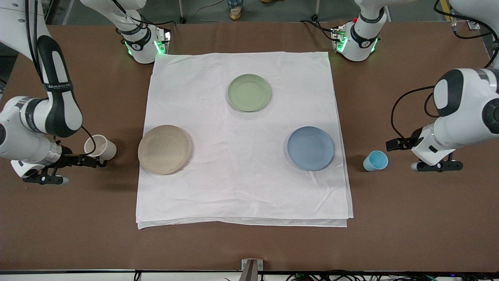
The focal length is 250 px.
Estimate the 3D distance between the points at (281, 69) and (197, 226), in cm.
83.3
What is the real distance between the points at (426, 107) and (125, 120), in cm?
141.9
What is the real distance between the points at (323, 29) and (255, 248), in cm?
112.4
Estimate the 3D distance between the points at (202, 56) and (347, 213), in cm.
99.4
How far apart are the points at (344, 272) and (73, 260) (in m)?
1.039
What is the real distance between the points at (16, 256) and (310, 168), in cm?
122.3
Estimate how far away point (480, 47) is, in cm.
130.6
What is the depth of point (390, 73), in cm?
124.9
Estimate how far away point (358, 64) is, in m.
1.262
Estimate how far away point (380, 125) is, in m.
1.156
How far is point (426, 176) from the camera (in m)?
1.069
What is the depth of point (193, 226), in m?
1.018
